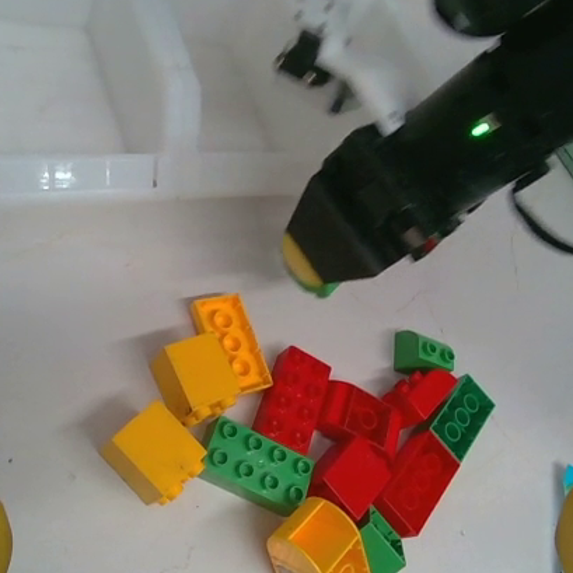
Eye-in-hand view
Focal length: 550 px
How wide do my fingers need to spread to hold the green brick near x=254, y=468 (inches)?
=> 1.3 inches.
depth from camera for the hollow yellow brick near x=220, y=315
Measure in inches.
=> 13.5 inches.
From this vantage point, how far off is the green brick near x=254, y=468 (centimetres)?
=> 29.7 centimetres.
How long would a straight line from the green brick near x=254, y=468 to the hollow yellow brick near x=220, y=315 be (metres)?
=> 0.097 metres.
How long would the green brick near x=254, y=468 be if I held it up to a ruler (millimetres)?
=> 63 millimetres.
